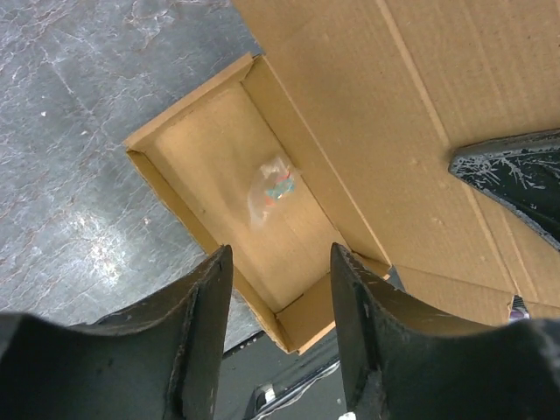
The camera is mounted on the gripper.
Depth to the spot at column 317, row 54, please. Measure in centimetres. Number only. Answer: 16.8
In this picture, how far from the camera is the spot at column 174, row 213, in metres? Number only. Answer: 0.204
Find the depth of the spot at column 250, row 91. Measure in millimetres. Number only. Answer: 251
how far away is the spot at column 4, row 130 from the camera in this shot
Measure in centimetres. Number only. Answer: 22.1
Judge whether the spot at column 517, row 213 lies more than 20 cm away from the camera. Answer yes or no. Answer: No
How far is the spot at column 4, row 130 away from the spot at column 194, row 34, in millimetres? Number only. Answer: 142
